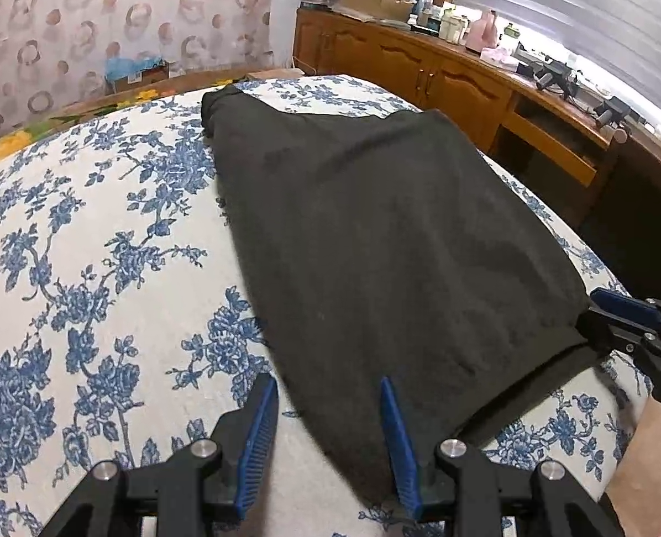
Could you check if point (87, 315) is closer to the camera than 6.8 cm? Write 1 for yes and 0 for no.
0
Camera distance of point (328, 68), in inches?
68.9 in
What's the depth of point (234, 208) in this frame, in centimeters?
17.8 cm
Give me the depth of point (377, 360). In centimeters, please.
13.2 cm
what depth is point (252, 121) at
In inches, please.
8.5 in
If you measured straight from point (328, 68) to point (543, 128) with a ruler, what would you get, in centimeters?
128.9 cm
